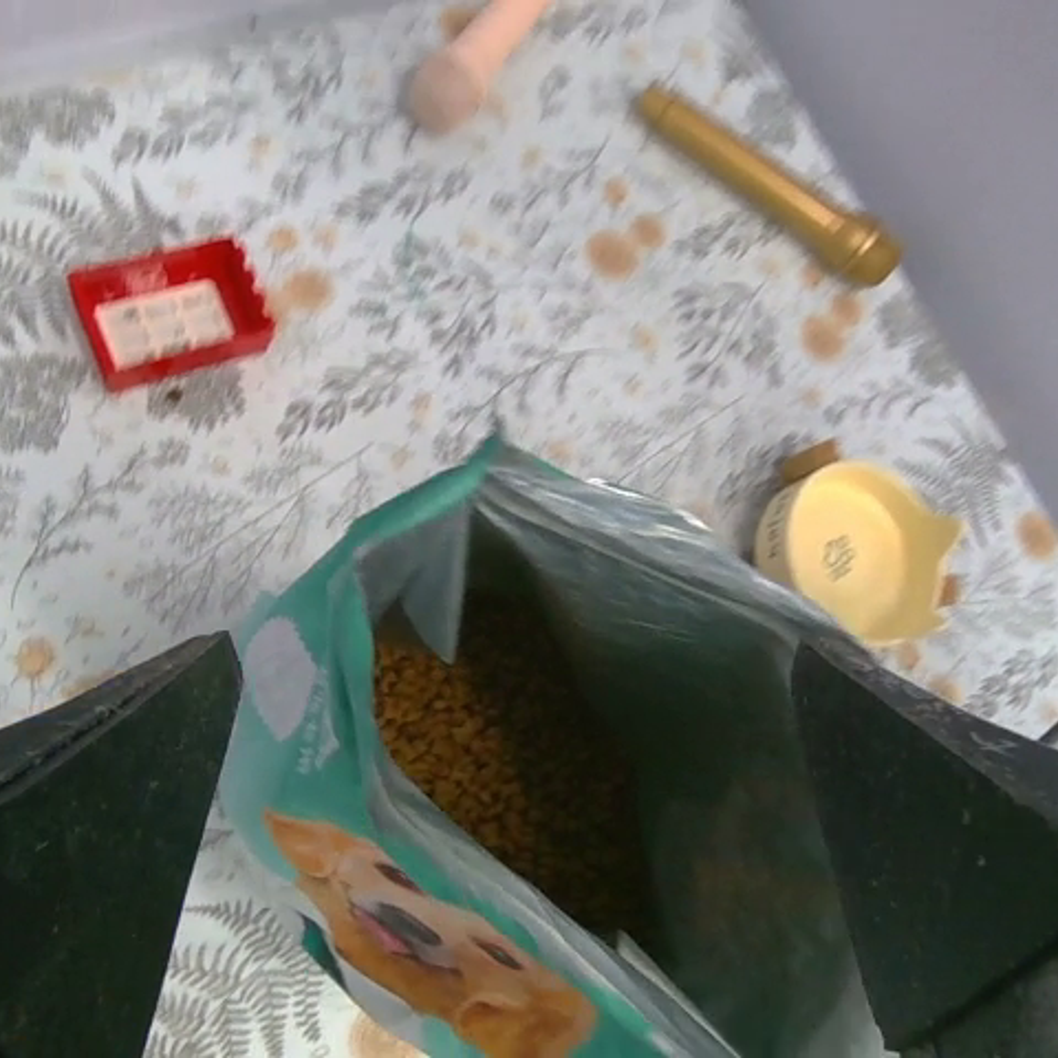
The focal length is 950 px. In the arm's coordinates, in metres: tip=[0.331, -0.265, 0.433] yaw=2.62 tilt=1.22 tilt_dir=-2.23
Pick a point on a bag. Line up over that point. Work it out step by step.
Bag: pixel (446, 942)
Spot straight below the gripper: (260, 797)
Error right in the image ≈ 0.034 m
Error up in the image ≈ -0.054 m
Image right, in the arm's axes = (cos(yaw), sin(yaw)) = (cos(2.62), sin(2.62)) = (-0.867, 0.498)
Image up, in the arm's axes = (-sin(yaw), cos(yaw)) = (-0.498, -0.867)
Move = error right × image right + error up × image up = 0.034 × (-0.867, 0.498) + (-0.054) × (-0.498, -0.867) = (-0.003, 0.064) m
Target = tip + move = (0.331, -0.265) + (-0.003, 0.064) = (0.328, -0.201) m
Distance to move = √((-0.003)² + 0.064²) = 0.064 m
Lined up before the move (within 0.02 m)? 0.064 ≥ 0.02, so no
